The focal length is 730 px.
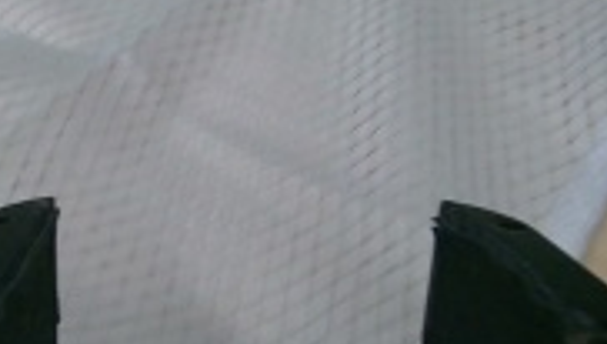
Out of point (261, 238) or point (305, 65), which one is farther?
point (305, 65)

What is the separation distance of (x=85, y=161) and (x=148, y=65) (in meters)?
0.04

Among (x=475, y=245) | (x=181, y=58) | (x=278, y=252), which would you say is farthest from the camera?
(x=181, y=58)

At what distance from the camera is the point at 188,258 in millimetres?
192

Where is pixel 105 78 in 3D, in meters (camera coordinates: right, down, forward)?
(-0.065, -0.031, 0.231)

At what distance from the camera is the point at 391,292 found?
0.19 metres

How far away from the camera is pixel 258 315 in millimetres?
182

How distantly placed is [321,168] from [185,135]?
4.3cm

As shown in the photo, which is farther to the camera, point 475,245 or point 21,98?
point 21,98

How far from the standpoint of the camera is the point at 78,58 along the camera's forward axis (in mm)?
236

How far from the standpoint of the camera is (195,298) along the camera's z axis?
18.2cm

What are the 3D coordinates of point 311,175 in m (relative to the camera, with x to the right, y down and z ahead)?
(0.001, 0.001, 0.211)

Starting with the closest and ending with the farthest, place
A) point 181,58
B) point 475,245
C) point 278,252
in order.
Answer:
point 475,245, point 278,252, point 181,58

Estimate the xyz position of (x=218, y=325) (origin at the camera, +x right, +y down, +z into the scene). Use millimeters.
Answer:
(-21, 38, 179)

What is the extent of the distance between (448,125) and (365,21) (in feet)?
0.17

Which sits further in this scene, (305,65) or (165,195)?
(305,65)

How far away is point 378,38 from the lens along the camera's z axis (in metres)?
0.25

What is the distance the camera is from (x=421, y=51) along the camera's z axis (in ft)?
0.81

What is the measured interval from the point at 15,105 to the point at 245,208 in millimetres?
83

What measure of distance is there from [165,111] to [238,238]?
53 millimetres

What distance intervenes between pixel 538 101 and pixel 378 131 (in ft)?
0.17

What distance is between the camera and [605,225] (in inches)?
8.40

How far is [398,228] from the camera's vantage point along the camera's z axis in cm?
20.3
